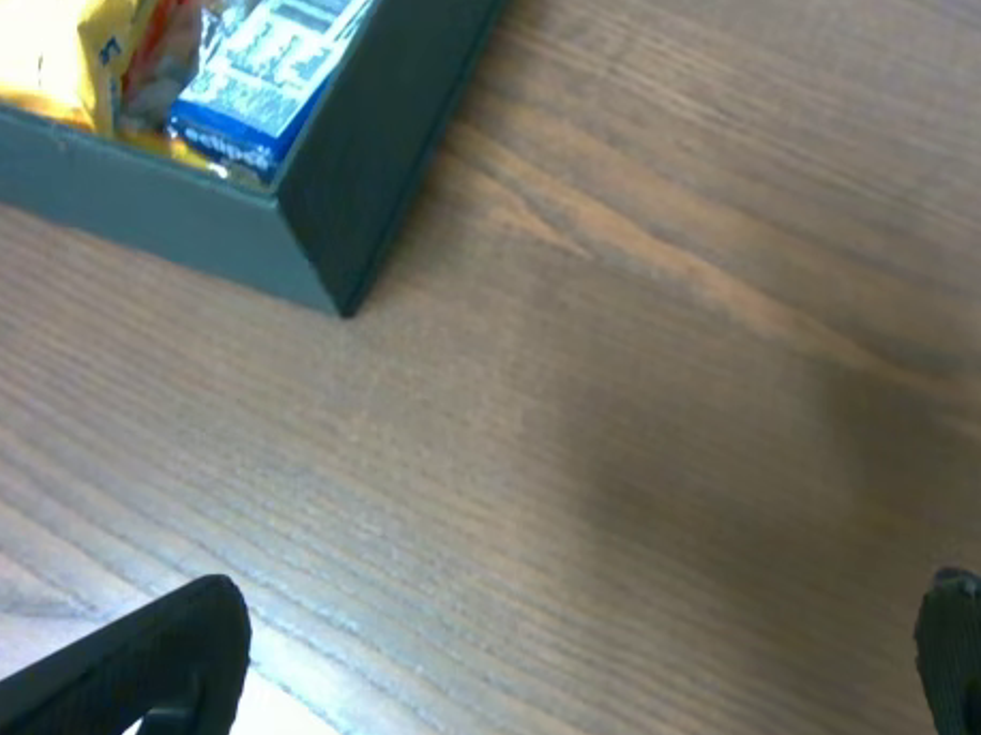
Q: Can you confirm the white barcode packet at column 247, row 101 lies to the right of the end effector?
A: No
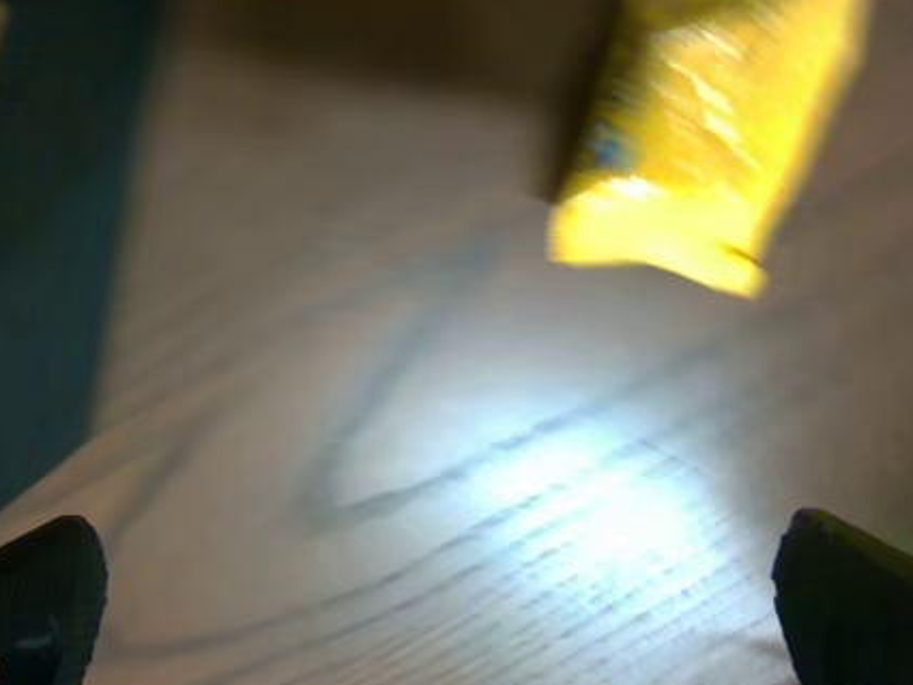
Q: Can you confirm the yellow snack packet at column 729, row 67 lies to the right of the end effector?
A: Yes
